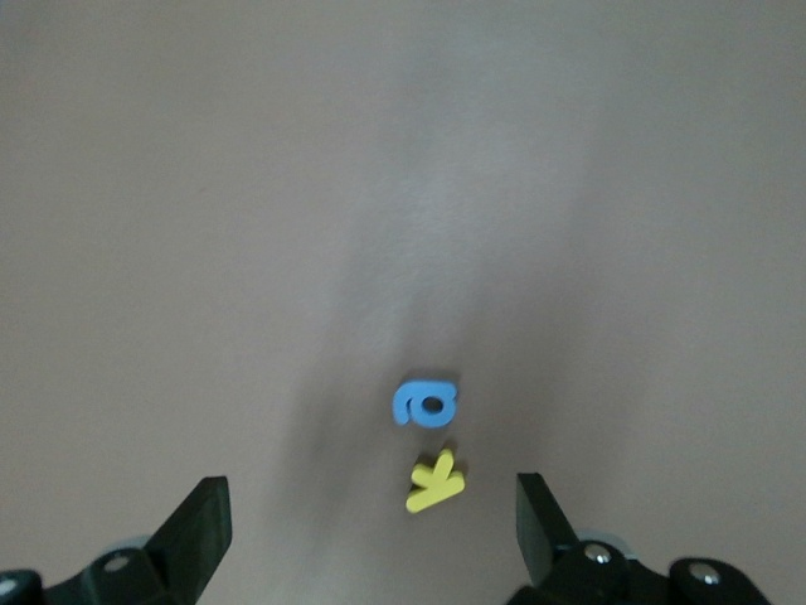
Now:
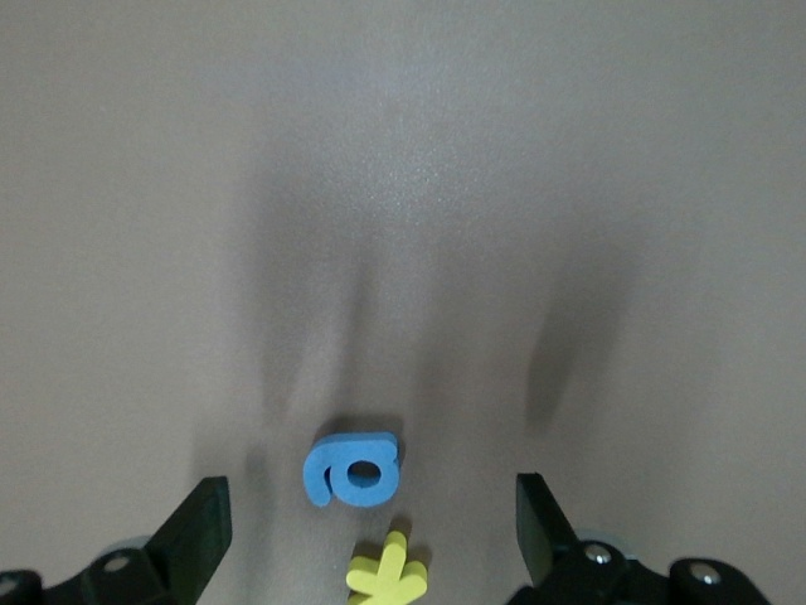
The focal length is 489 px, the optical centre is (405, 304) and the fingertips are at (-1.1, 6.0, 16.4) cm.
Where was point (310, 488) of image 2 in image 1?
[395, 411]
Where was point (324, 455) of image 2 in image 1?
[408, 390]
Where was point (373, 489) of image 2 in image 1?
[437, 416]
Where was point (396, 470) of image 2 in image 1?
[453, 405]
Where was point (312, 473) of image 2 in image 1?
[399, 401]
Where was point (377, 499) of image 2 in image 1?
[439, 423]
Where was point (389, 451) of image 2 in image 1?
[451, 392]
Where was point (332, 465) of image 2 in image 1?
[412, 397]
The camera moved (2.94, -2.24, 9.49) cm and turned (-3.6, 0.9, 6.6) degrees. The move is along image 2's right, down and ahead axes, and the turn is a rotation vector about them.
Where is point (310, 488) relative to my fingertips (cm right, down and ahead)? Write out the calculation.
Match in image 1: (395, 411)
Lens distortion: small
With the camera's turn undone = (395, 411) rotated by (3.6, -0.9, -6.6) degrees = (398, 380)
Shift in y = 380 − 488 = -108 px
Pixels from centre = 380 − 304 = 76 px
Depth = (focal length × move down − pixels from centre × move ahead) ÷ shift = (489 × (-2.24) − 76 × 9.49) ÷ (-108) = (-1095.36 − 721.24) ÷ (-108) = -1816.6 ÷ (-108) = 16.8 cm
Right of the camera = (x − centre x) × depth ÷ focal length = (310 − 405) × 16.8 ÷ 489 = -3.3 cm
Down from the camera = (y − centre y) × depth ÷ focal length = (488 − 304) × 16.8 ÷ 489 = 6.3 cm
From the fingertips = (right, down, depth) − fingertips = (-3.3, 6.3, 16.8) − (-1.1, 6.0, 16.4) = (-2.2, 0.3, 0.4) cm
Between the fingers? maybe
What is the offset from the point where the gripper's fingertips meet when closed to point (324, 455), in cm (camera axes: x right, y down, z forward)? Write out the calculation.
Match in image 1: (408, 390)
Lens distortion: small
With the camera's turn undone = (408, 390) rotated by (3.6, -0.9, -6.6) degrees = (408, 358)
Shift in y = 358 − 455 = -97 px
Pixels from centre = 358 − 304 = 54 px
Depth = (focal length × move down − pixels from centre × move ahead) ÷ shift = (489 × (-2.24) − 54 × 9.49) ÷ (-97) = (-1095.36 − 512.46) ÷ (-97) = -1607.82 ÷ (-97) = 16.6 cm
Right of the camera = (x − centre x) × depth ÷ focal length = (324 − 405) × 16.6 ÷ 489 = -2.7 cm
Down from the camera = (y − centre y) × depth ÷ focal length = (455 − 304) × 16.6 ÷ 489 = 5.1 cm
From the fingertips = (right, down, depth) − fingertips = (-2.7, 5.1, 16.6) − (-1.1, 6.0, 16.4) = (-1.6, -0.9, 0.2) cm
Between the fingers? yes
